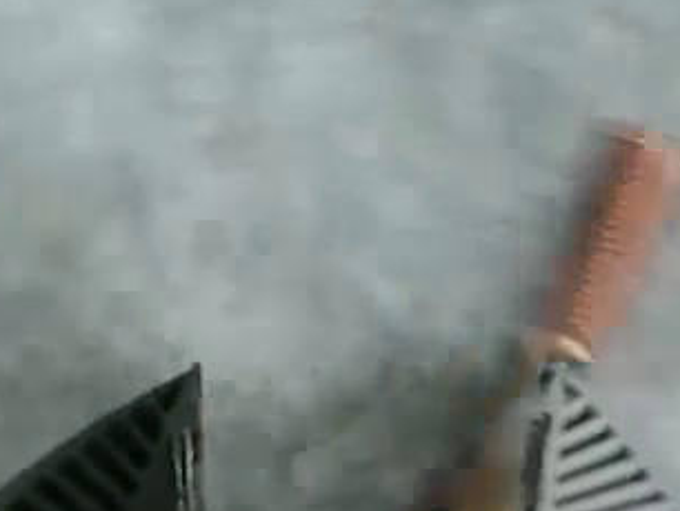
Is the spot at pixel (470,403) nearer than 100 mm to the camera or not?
no

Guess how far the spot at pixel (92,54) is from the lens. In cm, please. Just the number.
15.9

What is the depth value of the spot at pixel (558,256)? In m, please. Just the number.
0.155

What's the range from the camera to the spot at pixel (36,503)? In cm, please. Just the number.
10.2

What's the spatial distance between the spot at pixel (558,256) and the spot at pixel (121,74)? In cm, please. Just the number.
7.4

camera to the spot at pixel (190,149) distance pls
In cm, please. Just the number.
16.0

